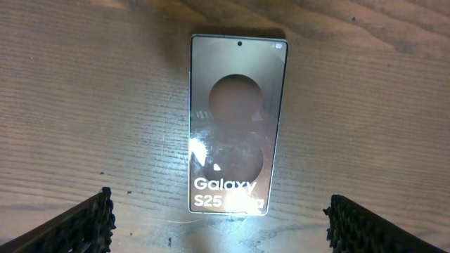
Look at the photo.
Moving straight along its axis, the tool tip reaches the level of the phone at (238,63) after 11.4 centimeters.
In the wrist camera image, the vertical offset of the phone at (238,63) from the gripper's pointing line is 3.7 centimeters up.
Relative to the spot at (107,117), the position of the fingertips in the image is lower.
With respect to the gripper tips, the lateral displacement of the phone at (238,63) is 0.9 centimeters right.
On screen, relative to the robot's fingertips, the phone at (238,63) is higher.
